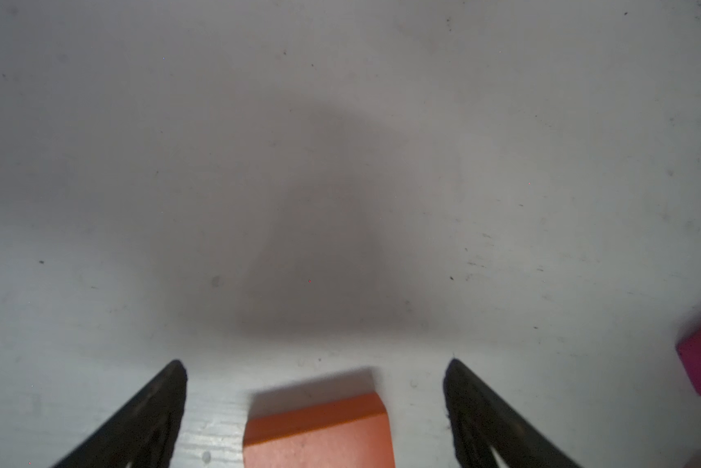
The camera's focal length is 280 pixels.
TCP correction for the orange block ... right: 0.3 cm / down: 3.5 cm
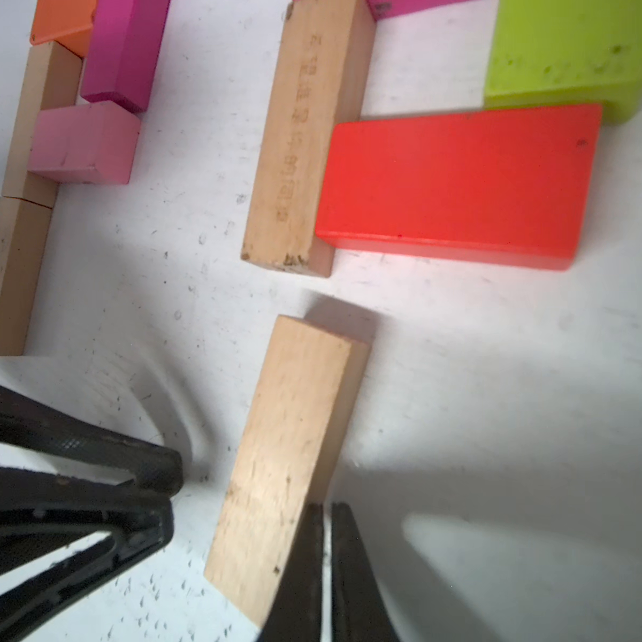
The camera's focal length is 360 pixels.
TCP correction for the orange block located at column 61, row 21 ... left: 13.0 cm / up: 13.0 cm
